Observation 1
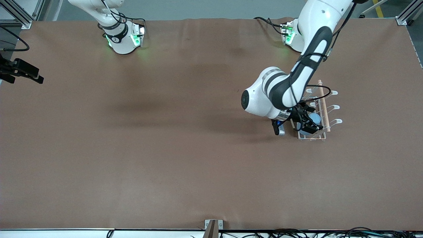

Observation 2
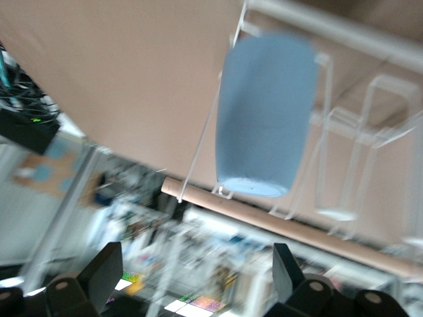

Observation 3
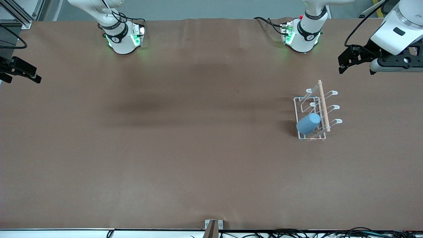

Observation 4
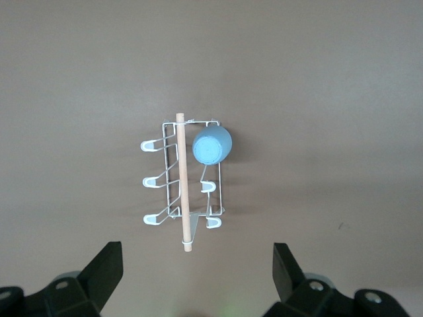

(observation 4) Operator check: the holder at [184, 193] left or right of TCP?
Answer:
left
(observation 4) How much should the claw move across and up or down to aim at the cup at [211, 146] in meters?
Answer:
right 0.007, up 0.063
